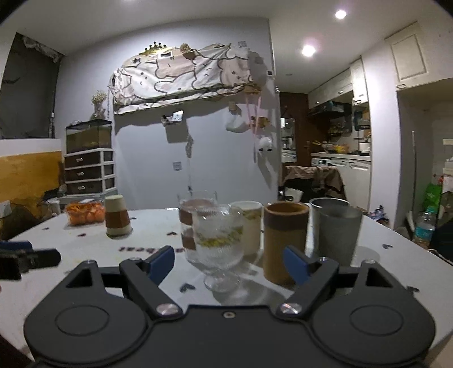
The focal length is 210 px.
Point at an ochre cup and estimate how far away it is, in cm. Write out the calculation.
Position in the image: (284, 240)
Edges: (263, 242), (305, 245)
Span in pixels = √((305 − 263)² + (245 − 242)²) = 42 px
True span ≈ 6.3 cm
Distance from the camera = focal length × true span ÷ span in pixels = 210 × 6.3 ÷ 42 = 31.5 cm
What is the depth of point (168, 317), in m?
0.05
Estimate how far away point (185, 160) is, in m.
1.34
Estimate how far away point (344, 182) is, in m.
2.30
